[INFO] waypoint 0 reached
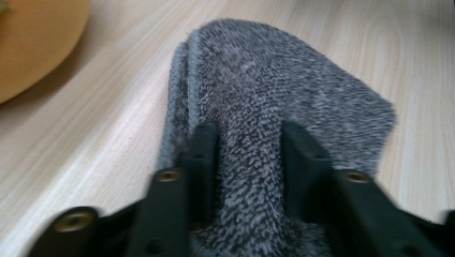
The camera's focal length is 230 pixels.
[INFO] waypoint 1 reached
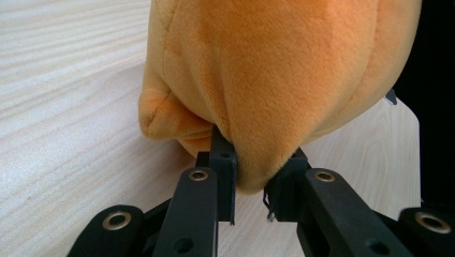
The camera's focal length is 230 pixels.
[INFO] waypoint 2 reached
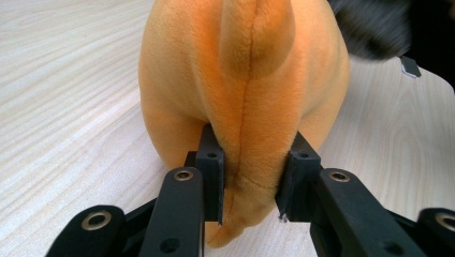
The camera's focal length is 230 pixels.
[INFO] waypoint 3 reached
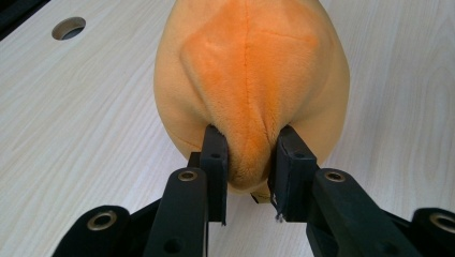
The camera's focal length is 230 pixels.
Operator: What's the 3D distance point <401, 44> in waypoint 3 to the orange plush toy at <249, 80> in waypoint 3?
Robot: 26.2 cm
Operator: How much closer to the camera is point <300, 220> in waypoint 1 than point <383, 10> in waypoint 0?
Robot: 13.0 cm
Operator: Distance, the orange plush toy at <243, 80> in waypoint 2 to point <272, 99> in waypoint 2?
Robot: 1.0 cm
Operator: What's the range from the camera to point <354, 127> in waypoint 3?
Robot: 21.3 cm
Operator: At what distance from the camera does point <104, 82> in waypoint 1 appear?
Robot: 15.6 cm
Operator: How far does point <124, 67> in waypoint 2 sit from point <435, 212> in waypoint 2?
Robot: 22.9 cm
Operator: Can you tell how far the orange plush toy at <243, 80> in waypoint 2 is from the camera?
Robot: 7.1 cm
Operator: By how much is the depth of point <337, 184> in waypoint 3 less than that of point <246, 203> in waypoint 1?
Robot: 8.6 cm
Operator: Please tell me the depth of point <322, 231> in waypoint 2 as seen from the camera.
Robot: 7.0 cm
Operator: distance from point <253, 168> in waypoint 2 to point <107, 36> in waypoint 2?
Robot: 23.1 cm
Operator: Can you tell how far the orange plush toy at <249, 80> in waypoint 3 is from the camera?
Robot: 8.3 cm
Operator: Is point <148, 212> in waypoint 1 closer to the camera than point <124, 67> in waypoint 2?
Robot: Yes
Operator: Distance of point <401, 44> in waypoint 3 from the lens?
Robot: 25.3 cm
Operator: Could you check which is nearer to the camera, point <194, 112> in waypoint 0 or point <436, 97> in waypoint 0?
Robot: Point <194, 112> in waypoint 0
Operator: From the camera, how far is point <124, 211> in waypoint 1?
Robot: 6.1 cm
